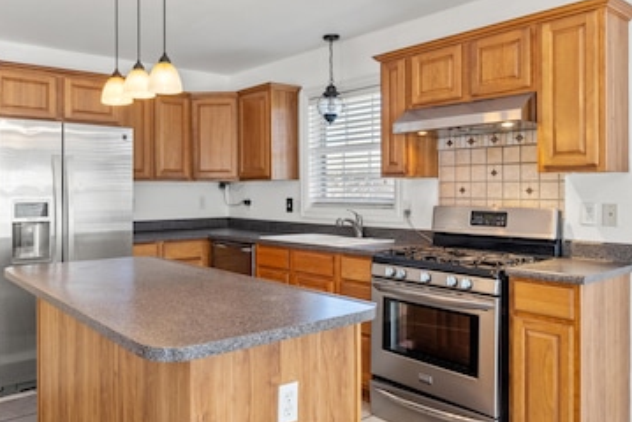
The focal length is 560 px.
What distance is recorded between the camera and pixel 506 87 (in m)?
3.07

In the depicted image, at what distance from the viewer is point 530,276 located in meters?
2.73

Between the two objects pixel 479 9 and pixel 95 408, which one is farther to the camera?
pixel 479 9

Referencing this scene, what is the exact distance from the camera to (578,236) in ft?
10.4

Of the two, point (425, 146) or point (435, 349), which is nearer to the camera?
point (435, 349)

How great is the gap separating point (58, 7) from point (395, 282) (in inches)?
105

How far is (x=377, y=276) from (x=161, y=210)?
2.63 meters

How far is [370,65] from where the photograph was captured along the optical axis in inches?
166

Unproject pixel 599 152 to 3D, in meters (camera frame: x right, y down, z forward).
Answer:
(1.32, -0.28, 2.78)

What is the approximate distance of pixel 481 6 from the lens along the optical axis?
3.56 m

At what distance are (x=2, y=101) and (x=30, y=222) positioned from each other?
83 centimetres

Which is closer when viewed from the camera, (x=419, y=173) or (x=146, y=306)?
(x=146, y=306)

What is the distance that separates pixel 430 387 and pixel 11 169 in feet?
9.37

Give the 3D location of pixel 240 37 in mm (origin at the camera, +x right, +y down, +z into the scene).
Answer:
(-592, -1343, 4253)

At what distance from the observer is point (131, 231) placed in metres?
4.04

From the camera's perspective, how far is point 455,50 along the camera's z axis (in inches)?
130

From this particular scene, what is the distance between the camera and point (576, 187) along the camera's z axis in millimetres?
3155

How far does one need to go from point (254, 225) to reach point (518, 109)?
2956 mm

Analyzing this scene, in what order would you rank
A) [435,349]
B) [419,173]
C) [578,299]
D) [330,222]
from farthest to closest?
1. [330,222]
2. [419,173]
3. [435,349]
4. [578,299]

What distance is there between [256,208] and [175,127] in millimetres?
1099

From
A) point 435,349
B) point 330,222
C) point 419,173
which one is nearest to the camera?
point 435,349

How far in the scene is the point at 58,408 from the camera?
7.91 ft

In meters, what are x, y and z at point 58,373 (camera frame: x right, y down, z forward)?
(-1.12, 0.71, 2.38)
